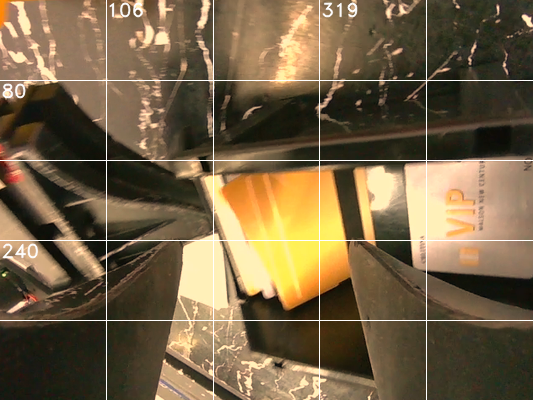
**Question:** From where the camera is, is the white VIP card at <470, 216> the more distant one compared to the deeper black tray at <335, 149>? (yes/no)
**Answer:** yes

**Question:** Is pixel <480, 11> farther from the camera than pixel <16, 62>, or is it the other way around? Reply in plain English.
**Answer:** Ranking pixel <480, 11> and pixel <16, 62> by depth, the farther comes out as pixel <16, 62>.

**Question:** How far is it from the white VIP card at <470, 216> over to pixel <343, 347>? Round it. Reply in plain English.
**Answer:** The actual distance between the white VIP card at <470, 216> and pixel <343, 347> is close to 9 centimetres.

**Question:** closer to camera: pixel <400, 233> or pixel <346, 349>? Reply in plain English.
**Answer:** In the depth comparison of pixel <400, 233> and pixel <346, 349>, the closer one is pixel <346, 349>.

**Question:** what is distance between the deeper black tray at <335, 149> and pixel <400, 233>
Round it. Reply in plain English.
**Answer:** The real-world distance between the deeper black tray at <335, 149> and pixel <400, 233> is approximately 11 centimetres.

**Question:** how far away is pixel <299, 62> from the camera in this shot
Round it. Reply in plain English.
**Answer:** The scene depth at pixel <299, 62> is 17 centimetres.

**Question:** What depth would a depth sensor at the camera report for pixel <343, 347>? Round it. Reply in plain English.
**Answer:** Pixel <343, 347> is at a depth of 16 centimetres.

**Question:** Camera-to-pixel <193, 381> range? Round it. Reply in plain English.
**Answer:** Pixel <193, 381> lies at roughly 43 centimetres from the camera.

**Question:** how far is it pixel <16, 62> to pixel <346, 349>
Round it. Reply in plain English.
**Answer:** The actual distance between pixel <16, 62> and pixel <346, 349> is close to 32 centimetres.

